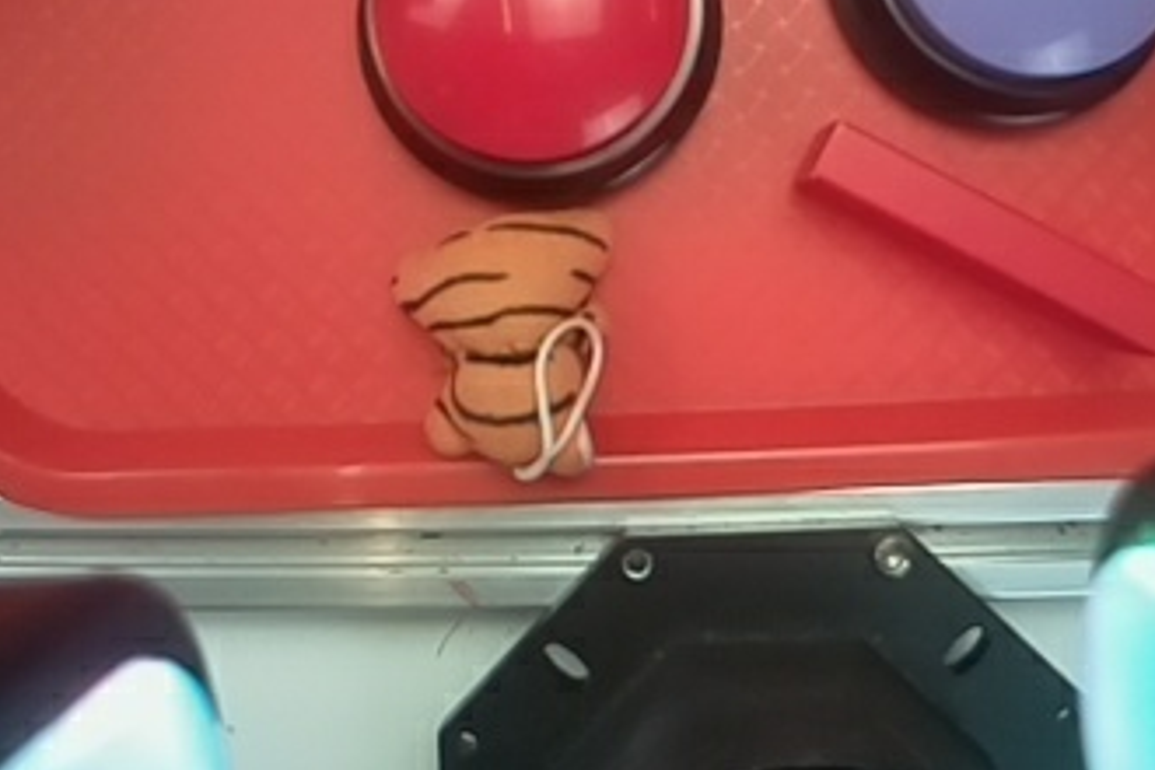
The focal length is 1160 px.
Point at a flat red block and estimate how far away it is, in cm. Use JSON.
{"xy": [988, 232], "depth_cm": 26.4}
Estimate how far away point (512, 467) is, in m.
0.261
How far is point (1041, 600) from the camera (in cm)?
28.3
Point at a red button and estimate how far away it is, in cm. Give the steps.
Position in the image: (540, 12)
Edge pixels: (362, 14), (705, 14)
Span in the image = 705 - 362 = 343 px
Real span ≈ 7.7 cm
Distance from the camera = focal length × real span / span in the image = 1160 × 7.7 / 343 = 26.0 cm
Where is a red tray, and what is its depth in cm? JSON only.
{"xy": [166, 355], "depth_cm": 28.9}
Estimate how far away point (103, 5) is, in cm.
29.0
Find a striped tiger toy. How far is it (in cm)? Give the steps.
Position in the image: (512, 334)
Edge pixels: (504, 218), (504, 470)
Span in the image = 470 - 218 = 252 px
Real span ≈ 5.6 cm
Distance from the camera = focal length × real span / span in the image = 1160 × 5.6 / 252 = 25.8 cm
